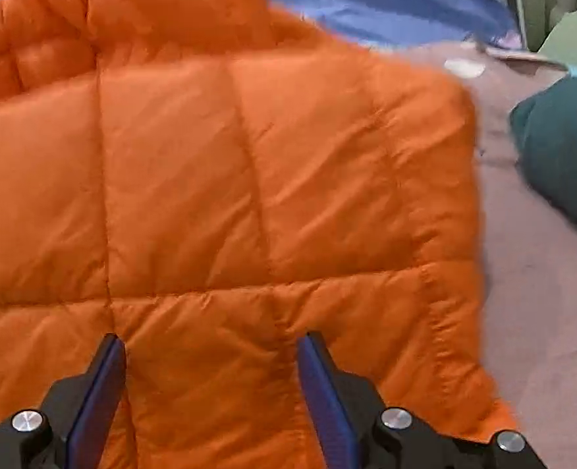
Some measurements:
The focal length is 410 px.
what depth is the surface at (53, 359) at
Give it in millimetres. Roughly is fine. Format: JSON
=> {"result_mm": 112}
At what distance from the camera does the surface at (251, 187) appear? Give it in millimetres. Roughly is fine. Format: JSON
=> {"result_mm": 128}
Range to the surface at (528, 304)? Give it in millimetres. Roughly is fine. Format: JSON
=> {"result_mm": 192}
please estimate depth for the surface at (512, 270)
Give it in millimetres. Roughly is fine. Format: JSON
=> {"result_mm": 216}
